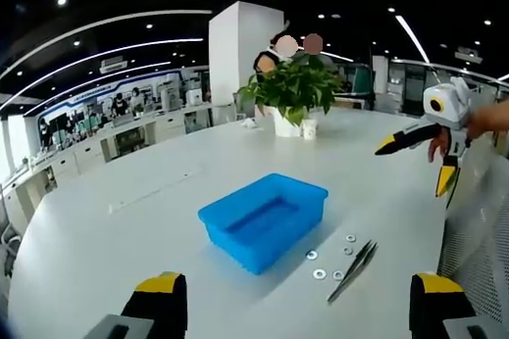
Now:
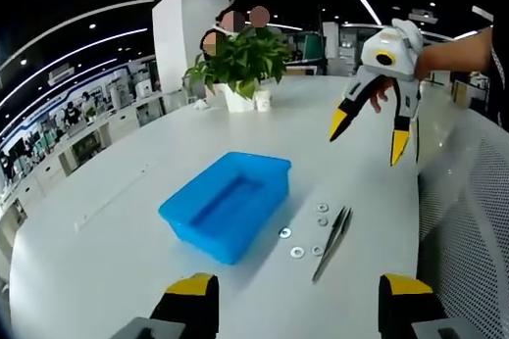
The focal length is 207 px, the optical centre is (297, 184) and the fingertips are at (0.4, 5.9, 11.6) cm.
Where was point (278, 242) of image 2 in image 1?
[303, 262]
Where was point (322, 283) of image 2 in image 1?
[337, 304]
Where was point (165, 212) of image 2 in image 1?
[203, 215]
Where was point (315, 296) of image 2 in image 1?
[331, 314]
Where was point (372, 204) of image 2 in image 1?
[398, 240]
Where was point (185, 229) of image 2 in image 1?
[220, 235]
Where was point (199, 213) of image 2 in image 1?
[235, 223]
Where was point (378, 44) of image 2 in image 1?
[431, 92]
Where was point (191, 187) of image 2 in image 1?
[232, 198]
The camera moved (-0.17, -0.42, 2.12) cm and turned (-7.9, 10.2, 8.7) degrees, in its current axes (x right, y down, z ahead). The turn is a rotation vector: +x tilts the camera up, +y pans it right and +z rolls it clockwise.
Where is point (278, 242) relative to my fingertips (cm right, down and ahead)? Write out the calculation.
Same point in image 1: (303, 262)
Lens distortion: too large to triangulate
Depth ≈ 24.4 cm
Right of the camera ≈ -2.4 cm
Down from the camera ≈ 7.0 cm
From the fingertips = (right, down, depth) − fingertips = (-2.4, 7.0, 24.4) − (0.4, 5.9, 11.6) = (-2.8, 1.1, 12.8) cm
Would closing now pinch that exact spot? no
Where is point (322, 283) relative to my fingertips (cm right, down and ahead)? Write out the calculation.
Same point in image 1: (337, 304)
Lens distortion: too large to triangulate
Depth ≈ 19.6 cm
Right of the camera ≈ 2.5 cm
Down from the camera ≈ 10.2 cm
From the fingertips = (right, down, depth) − fingertips = (2.5, 10.2, 19.6) − (0.4, 5.9, 11.6) = (2.1, 4.3, 8.0) cm
Would closing now pinch that exact spot? no
